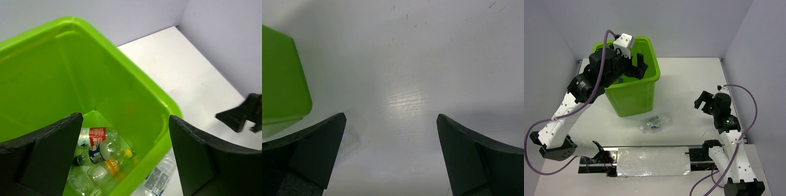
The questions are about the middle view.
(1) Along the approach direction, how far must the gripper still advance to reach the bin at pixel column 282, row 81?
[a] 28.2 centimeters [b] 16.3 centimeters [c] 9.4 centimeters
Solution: [b]
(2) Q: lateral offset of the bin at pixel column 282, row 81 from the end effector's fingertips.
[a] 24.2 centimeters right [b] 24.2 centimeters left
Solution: [b]
